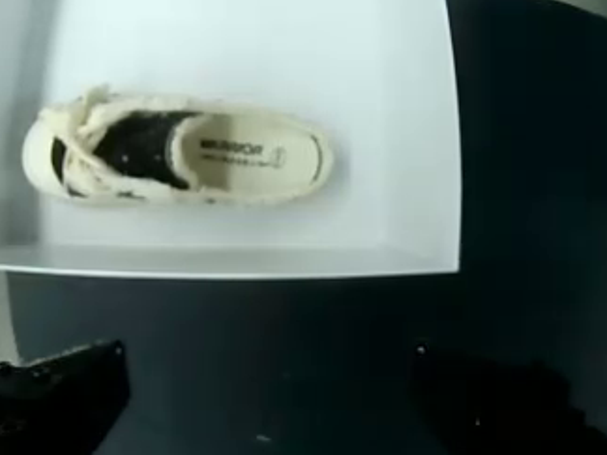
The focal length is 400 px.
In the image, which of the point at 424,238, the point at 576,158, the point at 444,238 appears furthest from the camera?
the point at 576,158

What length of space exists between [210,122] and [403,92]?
0.153 metres

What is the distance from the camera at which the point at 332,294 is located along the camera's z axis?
351mm

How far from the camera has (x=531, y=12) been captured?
362 millimetres

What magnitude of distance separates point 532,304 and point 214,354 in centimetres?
33.4

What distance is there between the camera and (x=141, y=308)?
33.4 centimetres

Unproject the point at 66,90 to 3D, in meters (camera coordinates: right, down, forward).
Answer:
(-0.226, -0.131, 0.315)

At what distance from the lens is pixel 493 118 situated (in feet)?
1.185

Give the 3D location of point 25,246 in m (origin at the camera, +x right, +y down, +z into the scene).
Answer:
(-0.258, 0.020, 0.304)

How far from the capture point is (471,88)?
0.357m

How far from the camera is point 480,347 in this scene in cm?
37.1

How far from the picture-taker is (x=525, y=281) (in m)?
0.373

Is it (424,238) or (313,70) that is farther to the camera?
(313,70)

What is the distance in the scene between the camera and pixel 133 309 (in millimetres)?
333

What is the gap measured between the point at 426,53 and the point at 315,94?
0.124 metres

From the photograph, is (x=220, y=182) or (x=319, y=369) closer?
(x=220, y=182)

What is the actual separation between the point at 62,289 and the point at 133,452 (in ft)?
0.615

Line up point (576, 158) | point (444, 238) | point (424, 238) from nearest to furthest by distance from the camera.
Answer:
point (444, 238), point (424, 238), point (576, 158)

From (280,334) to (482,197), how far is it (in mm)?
234

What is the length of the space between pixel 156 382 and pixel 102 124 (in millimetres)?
240

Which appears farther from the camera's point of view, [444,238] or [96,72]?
[96,72]

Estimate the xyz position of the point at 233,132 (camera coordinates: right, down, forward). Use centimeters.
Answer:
(-5.6, -7.7, 31.1)

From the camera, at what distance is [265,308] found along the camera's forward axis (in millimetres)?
346
